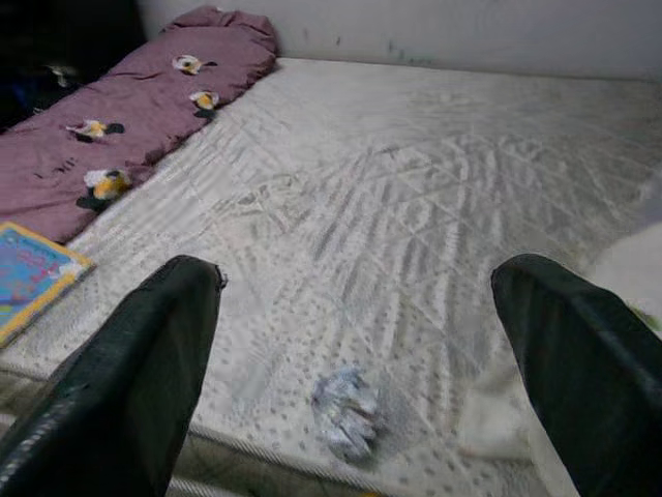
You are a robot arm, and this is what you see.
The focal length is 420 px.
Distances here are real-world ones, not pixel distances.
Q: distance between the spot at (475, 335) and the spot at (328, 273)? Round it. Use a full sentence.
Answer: The distance from the spot at (475, 335) to the spot at (328, 273) is 22 cm.
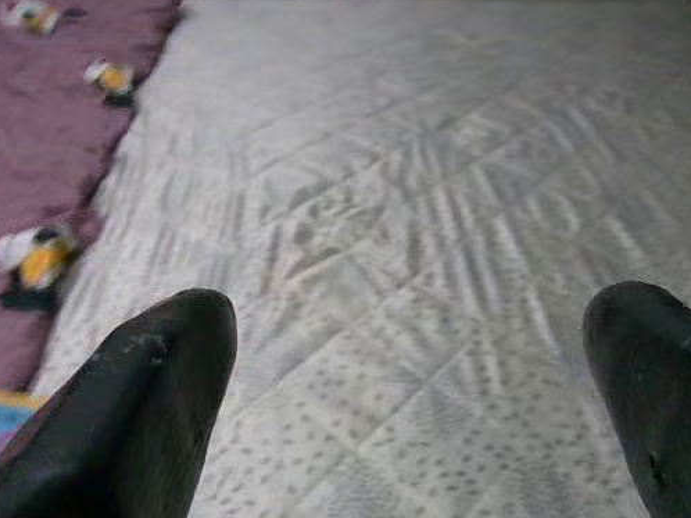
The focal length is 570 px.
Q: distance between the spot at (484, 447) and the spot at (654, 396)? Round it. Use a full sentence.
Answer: The distance from the spot at (484, 447) to the spot at (654, 396) is 41 cm.
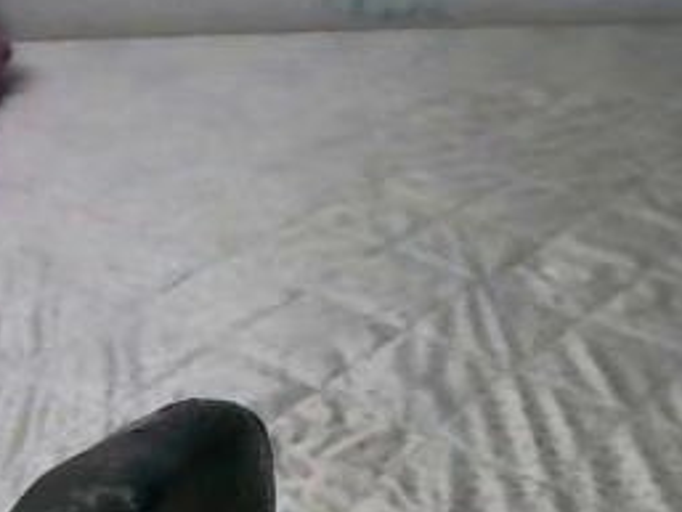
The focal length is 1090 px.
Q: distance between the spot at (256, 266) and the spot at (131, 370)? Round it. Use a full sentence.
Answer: The distance from the spot at (256, 266) to the spot at (131, 370) is 15 cm.
